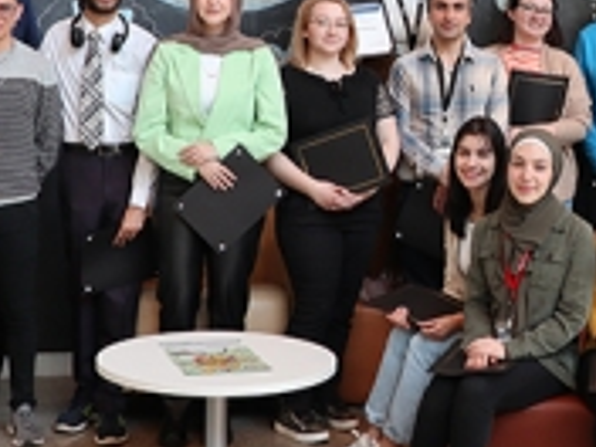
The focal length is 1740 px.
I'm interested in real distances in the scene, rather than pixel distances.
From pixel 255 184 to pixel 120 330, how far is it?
0.73 m

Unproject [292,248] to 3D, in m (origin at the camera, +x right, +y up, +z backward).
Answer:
(-0.01, -0.09, -6.24)

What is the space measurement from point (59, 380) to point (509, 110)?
226cm

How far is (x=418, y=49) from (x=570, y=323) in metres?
1.75

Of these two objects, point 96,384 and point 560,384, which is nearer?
point 560,384

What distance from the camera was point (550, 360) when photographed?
17.0 feet

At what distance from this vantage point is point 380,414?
5.69 m

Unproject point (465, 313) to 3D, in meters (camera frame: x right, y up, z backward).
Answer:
(0.51, -0.28, -5.35)

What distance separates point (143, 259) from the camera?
6.30 meters

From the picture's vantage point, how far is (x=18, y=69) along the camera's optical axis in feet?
20.0

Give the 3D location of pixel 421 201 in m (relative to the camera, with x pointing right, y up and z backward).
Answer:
(0.45, 0.08, -6.32)

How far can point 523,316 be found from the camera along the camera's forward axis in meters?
5.21

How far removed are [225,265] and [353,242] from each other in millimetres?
478

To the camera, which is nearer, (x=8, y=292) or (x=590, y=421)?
(x=590, y=421)

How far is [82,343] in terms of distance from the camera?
6.37 meters

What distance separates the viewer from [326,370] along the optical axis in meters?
5.37

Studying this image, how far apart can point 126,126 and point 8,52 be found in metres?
0.48

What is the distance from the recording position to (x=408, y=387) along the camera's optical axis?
5.54 meters

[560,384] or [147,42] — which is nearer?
[560,384]

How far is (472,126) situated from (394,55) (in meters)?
1.20

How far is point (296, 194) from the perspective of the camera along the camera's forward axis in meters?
6.22
